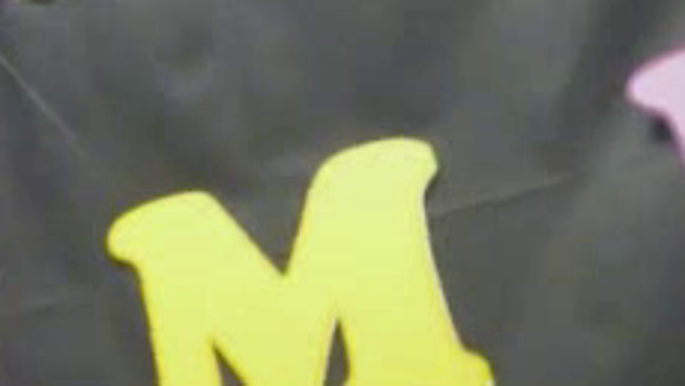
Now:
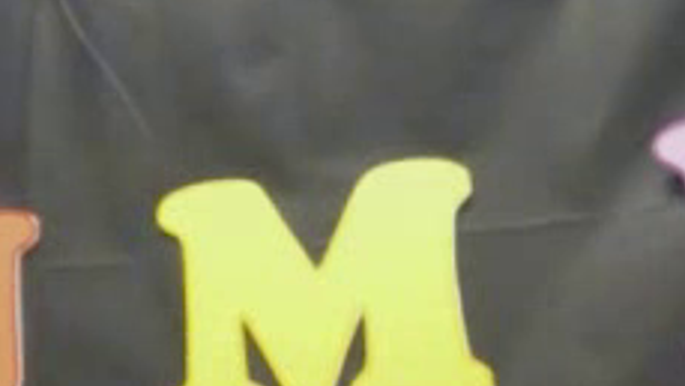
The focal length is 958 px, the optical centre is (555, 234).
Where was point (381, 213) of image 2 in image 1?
[344, 206]
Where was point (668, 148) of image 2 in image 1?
[644, 91]
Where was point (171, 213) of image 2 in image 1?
[124, 239]
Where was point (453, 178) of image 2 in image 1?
[415, 157]
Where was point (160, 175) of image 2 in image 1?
[106, 199]
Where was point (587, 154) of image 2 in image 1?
[558, 111]
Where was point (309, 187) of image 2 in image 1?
[264, 189]
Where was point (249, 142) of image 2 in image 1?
[194, 150]
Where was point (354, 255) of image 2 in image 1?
[321, 256]
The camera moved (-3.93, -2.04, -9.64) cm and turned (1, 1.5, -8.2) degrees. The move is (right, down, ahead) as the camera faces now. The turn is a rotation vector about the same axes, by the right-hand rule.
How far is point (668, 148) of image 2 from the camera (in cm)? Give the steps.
In image 1: (644, 91)
Lens distortion: too large to triangulate
Estimated depth ≈ 100.1 cm
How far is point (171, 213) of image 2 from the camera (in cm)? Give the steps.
In image 1: (124, 239)
Lens distortion: too large to triangulate
Estimated depth ≈ 99.8 cm
